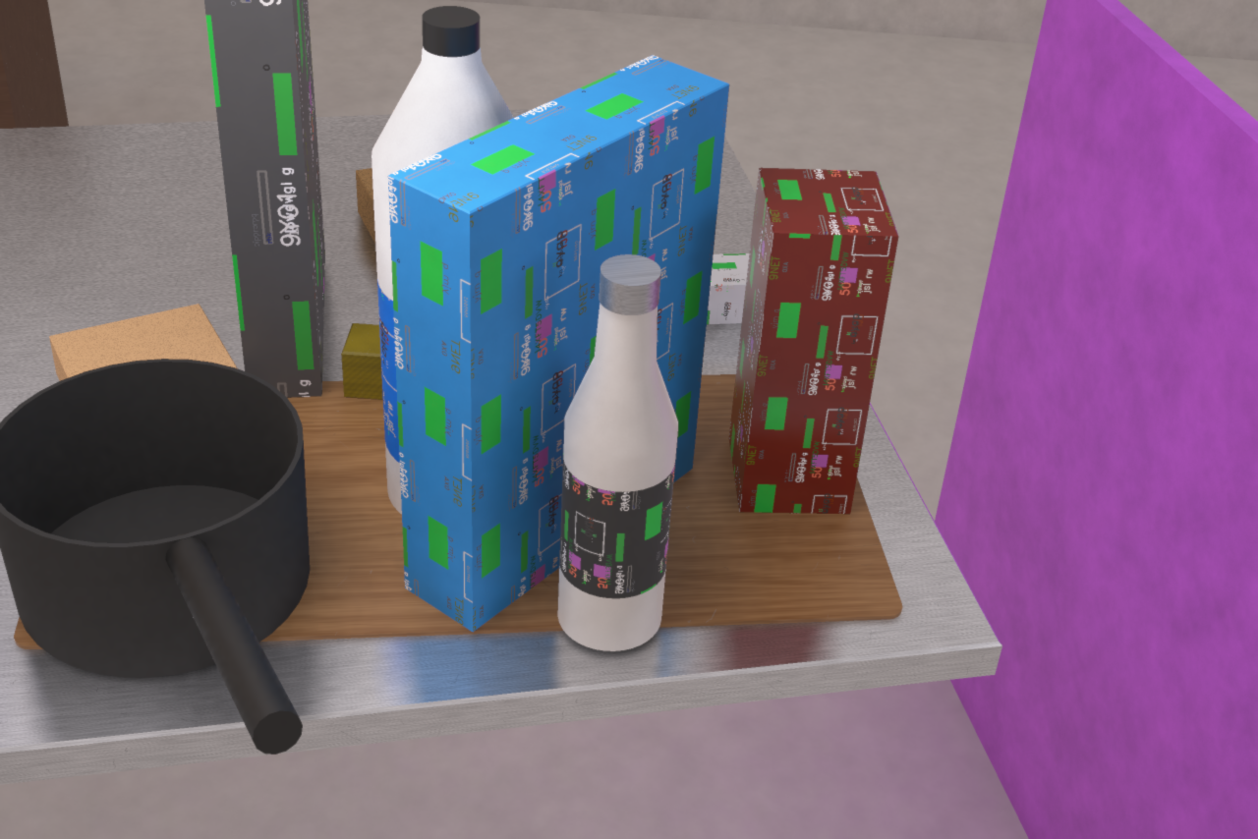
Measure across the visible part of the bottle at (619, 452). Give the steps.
Real span ≈ 5.8 cm
Opposite edges: (564, 450), (675, 455)
Apparent span = √((675 − 564)² + (455 − 450)²) = 111 px
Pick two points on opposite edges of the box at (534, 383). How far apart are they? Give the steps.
Real span ≈ 28.8 cm
Opposite edges: (513, 601), (562, 97)
Apparent span = √((562 − 513)² + (601 − 97)²) = 506 px
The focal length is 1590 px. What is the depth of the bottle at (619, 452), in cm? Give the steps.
Depth = focal length × real span ÷ apparent span = 1590 × 5.8 ÷ 111 = 83.1 cm
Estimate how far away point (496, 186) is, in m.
0.76
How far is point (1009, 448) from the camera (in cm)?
166.9
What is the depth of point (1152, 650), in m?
1.41
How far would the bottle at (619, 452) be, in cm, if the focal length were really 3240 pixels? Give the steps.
Depth = focal length × real span ÷ apparent span = 3240 × 5.8 ÷ 111 = 169.3 cm
